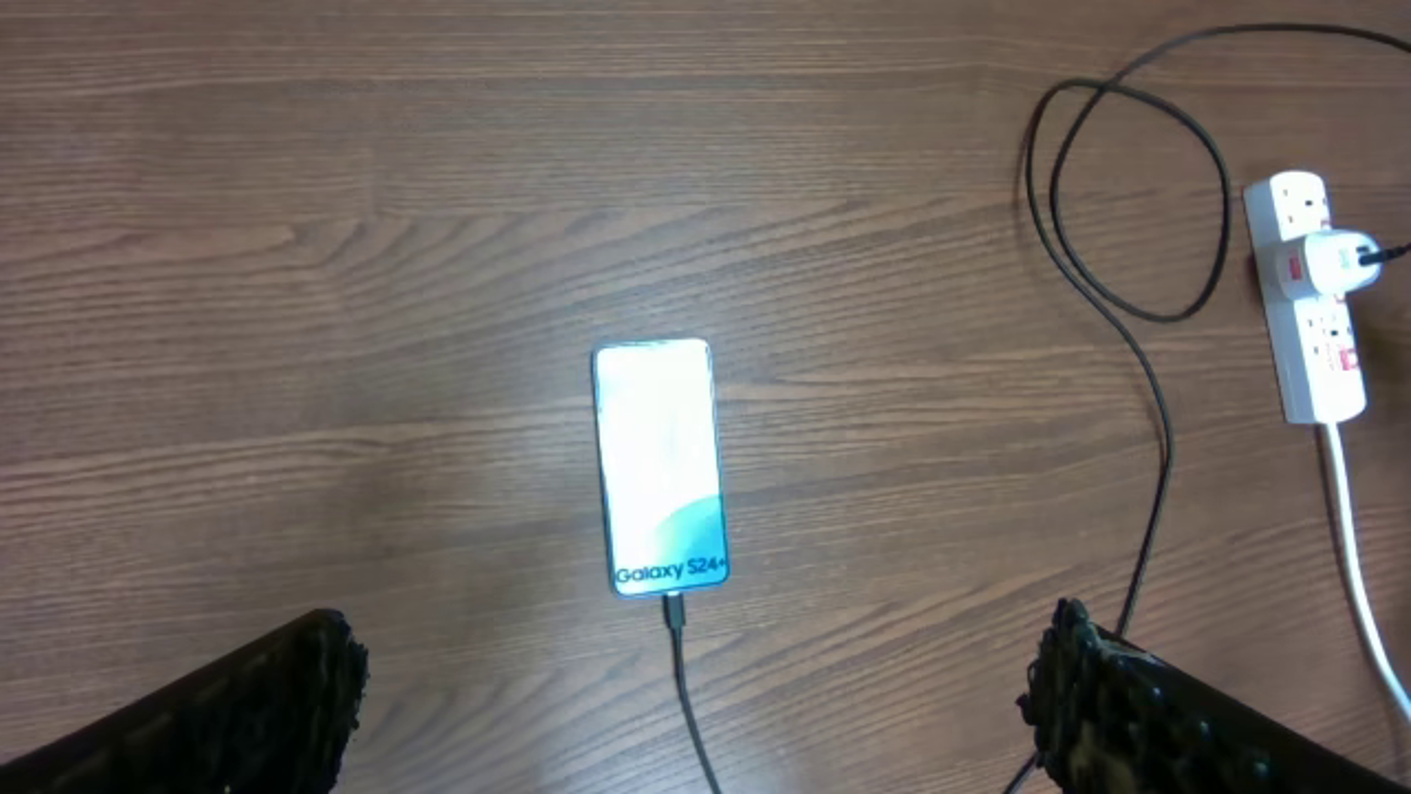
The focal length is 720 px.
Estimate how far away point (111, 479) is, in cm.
38.8
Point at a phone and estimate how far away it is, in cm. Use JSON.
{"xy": [653, 384], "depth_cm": 45.6}
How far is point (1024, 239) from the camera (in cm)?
54.1
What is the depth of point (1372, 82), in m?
0.642
